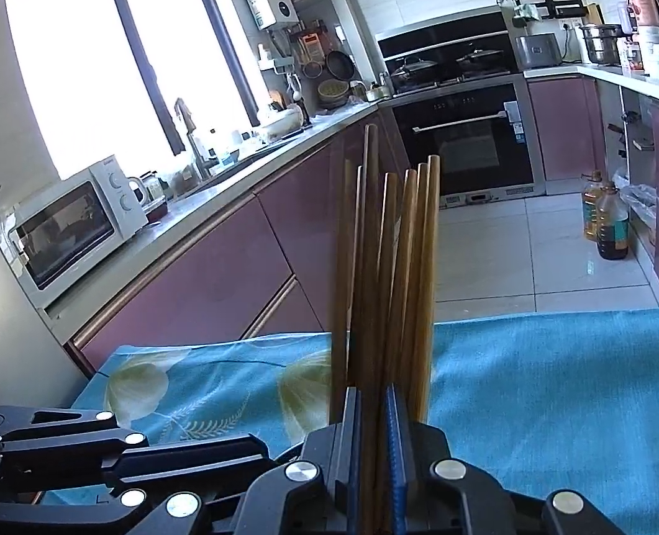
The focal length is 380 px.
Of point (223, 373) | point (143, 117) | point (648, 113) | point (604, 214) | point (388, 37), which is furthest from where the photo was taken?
point (388, 37)

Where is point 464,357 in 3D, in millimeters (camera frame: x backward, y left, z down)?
(-274, -103, 69)

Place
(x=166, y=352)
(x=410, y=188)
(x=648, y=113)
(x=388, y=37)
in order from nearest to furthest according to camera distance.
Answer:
(x=410, y=188) < (x=166, y=352) < (x=648, y=113) < (x=388, y=37)

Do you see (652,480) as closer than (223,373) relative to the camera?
Yes

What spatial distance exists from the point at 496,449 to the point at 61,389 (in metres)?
0.650

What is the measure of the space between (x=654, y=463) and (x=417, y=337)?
0.179 metres

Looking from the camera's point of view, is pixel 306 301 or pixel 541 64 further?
pixel 541 64

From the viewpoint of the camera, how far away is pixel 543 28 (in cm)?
191.0

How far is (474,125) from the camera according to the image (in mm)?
2055

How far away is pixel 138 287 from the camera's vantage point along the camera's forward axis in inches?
30.59

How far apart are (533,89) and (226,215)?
181.9 cm

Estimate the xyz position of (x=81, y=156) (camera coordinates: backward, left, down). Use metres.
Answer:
(-1.300, 1.040, -0.485)

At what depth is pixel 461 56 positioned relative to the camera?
2071mm

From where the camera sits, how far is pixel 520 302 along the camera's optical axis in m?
1.399

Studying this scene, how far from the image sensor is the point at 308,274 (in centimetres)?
139.5

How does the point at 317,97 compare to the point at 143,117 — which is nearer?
the point at 143,117

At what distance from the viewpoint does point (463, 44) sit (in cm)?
205.7

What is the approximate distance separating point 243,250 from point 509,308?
1.031 m

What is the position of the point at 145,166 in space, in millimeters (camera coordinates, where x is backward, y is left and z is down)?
(-1605, 868, -486)

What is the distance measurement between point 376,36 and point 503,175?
1358 mm

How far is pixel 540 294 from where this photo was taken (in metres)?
1.381

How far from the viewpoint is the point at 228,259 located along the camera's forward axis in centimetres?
105.1

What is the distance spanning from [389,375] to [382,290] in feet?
0.097
